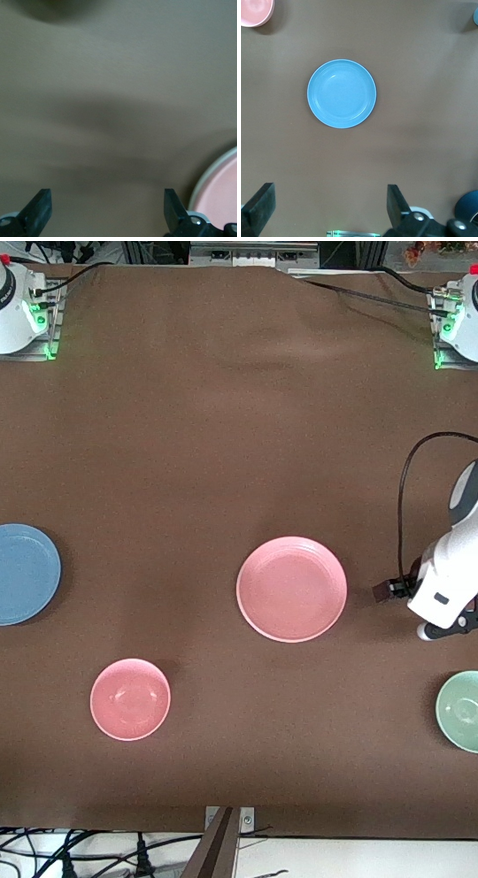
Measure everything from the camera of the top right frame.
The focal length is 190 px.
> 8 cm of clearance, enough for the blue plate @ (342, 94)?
no
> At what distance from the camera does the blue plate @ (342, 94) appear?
around 56.7 cm
